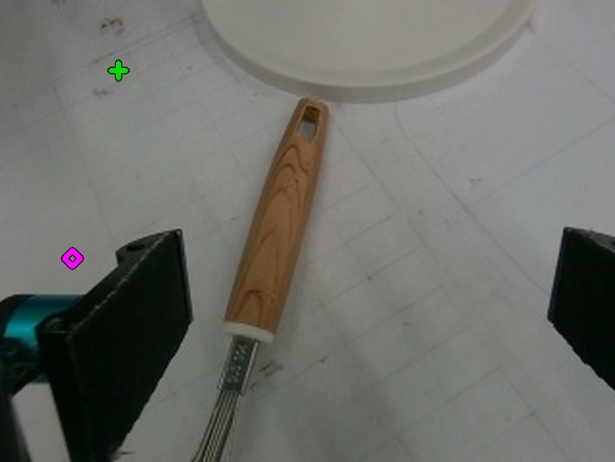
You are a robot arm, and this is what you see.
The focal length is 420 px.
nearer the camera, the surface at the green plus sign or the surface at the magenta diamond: the surface at the magenta diamond
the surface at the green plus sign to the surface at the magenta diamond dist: 0.117m
